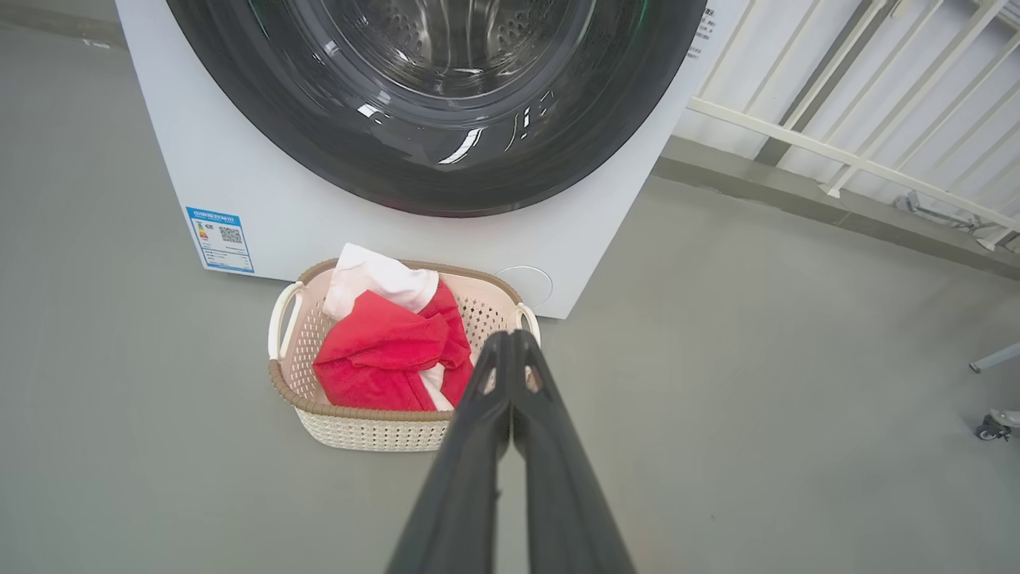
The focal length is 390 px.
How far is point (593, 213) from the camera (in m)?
0.568
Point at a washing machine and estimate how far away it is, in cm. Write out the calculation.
Location: (430, 130)
Endpoints: (164, 159), (655, 159)
Apparent span = 655 − 164 = 491 px
Actual span ≈ 62.4 cm
Distance = focal length × actual span / apparent span = 390 × 62.4 / 491 = 49.6 cm
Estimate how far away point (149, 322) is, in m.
0.546
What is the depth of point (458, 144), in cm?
46.3
